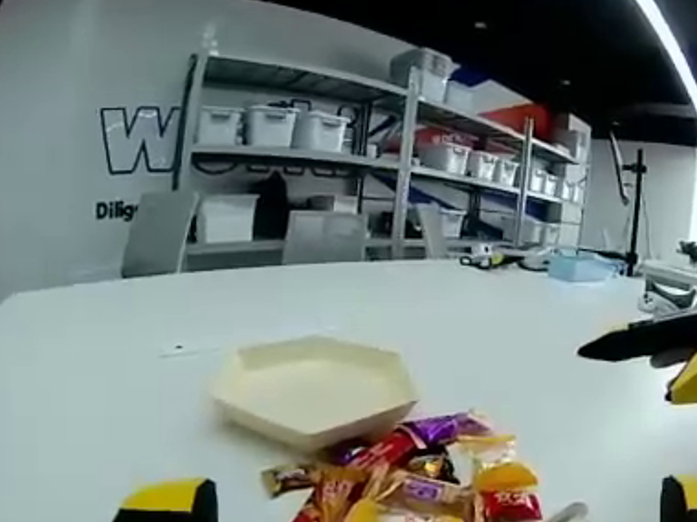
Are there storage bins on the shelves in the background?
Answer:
Yes, there are storage bins on the shelves.
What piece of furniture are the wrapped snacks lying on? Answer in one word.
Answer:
Table
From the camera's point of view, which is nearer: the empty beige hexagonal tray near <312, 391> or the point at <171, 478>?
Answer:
The point at <171, 478>
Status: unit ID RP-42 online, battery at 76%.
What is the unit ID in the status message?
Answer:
The unit ID is RP-42.
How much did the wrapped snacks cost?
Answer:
I can't tell what the snacks cost from the photo.
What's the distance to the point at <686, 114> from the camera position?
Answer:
Around 3.09 meters
